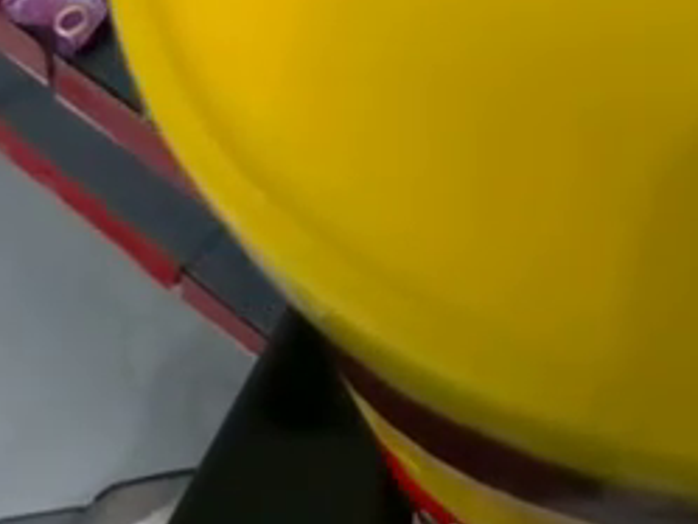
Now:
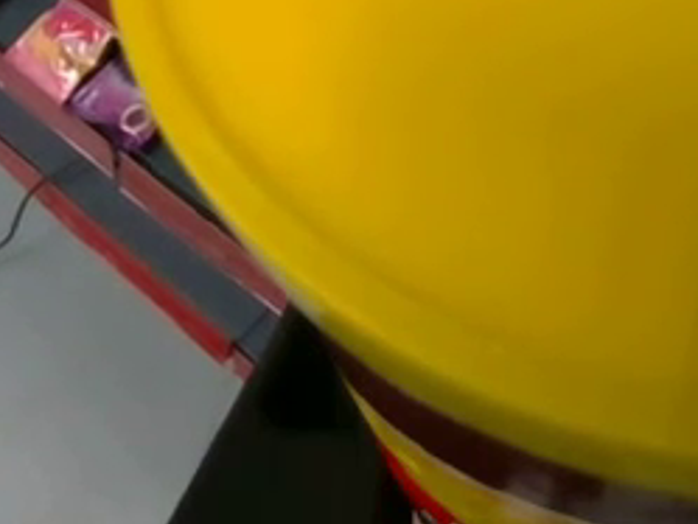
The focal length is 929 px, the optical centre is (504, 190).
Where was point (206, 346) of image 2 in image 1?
[153, 272]
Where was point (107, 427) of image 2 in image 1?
[51, 355]
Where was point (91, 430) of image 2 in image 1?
[34, 359]
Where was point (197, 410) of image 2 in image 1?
[145, 337]
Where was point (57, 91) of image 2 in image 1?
out of view
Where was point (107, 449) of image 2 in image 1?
[52, 378]
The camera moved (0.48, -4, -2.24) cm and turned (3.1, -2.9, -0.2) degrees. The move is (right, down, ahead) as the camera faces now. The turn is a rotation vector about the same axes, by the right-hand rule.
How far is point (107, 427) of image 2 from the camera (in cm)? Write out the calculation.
Match in image 1: (51, 355)
Lens distortion: small
With the camera's turn undone = (51, 355) rotated by (-3.1, 2.9, 0.2) degrees = (103, 401)
Shift in y = 401 − 427 = -26 px
Pixels from centre = 401 − 190 = 211 px
Depth = (focal length × move down − pixels from centre × move ahead) ÷ shift = (929 × (-4) − 211 × (-2.24)) ÷ (-26) = (-3716 − (-472.64)) ÷ (-26) = -3243.36 ÷ (-26) = 124.7 cm
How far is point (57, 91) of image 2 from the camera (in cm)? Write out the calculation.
Match in image 1: out of view, so can't triangulate
Depth by eye ≈ 91.7 cm
